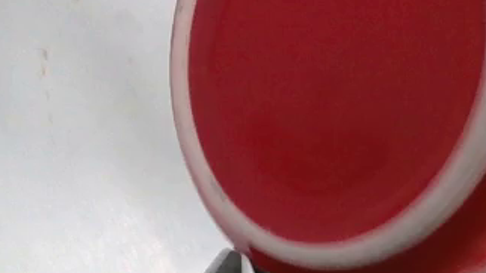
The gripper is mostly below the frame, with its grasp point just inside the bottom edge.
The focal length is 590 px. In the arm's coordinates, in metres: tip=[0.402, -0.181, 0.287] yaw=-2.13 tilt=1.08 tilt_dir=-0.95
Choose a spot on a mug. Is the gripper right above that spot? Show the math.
Mug: pixel (441, 55)
Where the gripper would land: (280, 261)
Gap right in the image ≈ -0.005 m (measured parallel to the ground, though from here the point appears right of the landing spot)
Gap up in the image ≈ 0.038 m
Image right, in the arm's axes = (cos(yaw), sin(yaw)) = (cos(-2.13), sin(-2.13)) = (-0.531, -0.848)
Image up, in the arm's axes = (-sin(yaw), cos(yaw)) = (0.848, -0.531)
Move = gap right × image right + gap up × image up = -0.005 × (-0.531, -0.848) + 0.038 × (0.848, -0.531) = (0.035, -0.016) m
New position = tip + move = (0.402, -0.181) + (0.035, -0.016) = (0.437, -0.197) m
Distance to move = √(0.035² + (-0.016)²) = 0.038 m
Lined up (within 0.02 m)? 0.038 ≥ 0.02, so no
